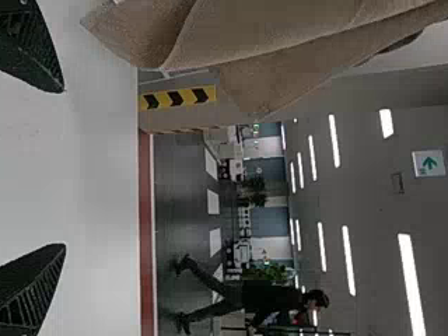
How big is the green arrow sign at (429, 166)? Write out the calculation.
Physical size ≈ 24.5 cm
Edges: (428, 149), (431, 177)
Apparent size = √((431 - 428)² + (177 - 149)²) = 28 px
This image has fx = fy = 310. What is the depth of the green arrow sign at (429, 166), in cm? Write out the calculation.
Distance = focal length × physical size / apparent size = 310 × 24.5 / 28 = 271.2 cm
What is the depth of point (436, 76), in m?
2.027
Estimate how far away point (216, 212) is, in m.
7.864
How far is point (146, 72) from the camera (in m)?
2.347
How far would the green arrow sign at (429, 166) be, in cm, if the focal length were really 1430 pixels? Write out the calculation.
Distance = focal length × physical size / apparent size = 1430 × 24.5 / 28 = 1251.2 cm
